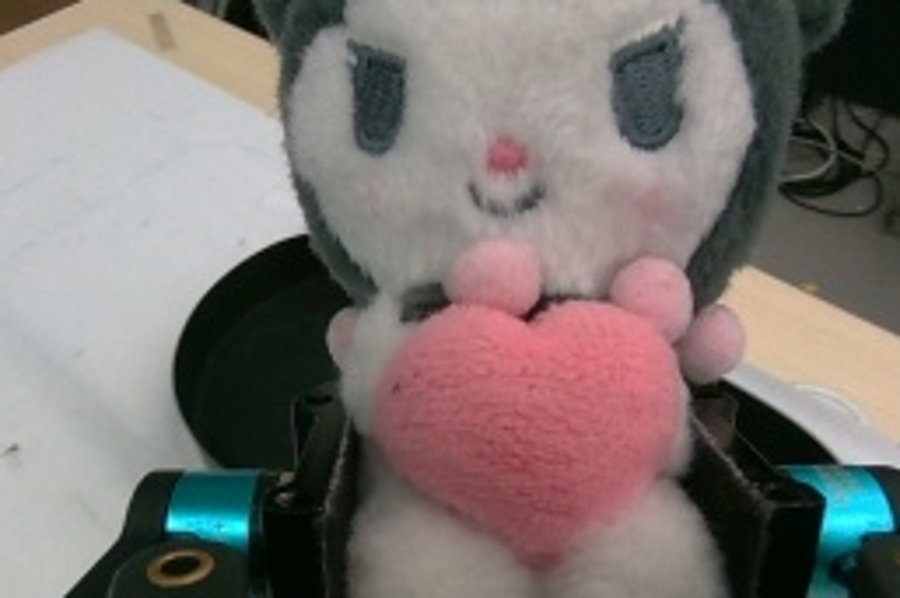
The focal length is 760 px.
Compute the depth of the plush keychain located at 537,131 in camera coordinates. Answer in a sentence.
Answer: The camera sees the plush keychain located at 537,131 at a depth of 7.7 cm.
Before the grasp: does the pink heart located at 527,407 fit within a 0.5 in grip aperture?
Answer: no
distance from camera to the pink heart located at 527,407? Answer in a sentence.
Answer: Seen from the camera, the pink heart located at 527,407 lies at a depth of 7.2 cm.
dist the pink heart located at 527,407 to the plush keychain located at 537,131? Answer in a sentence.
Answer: The vector from the pink heart located at 527,407 to the plush keychain located at 537,131 has a length of 2.8 cm.
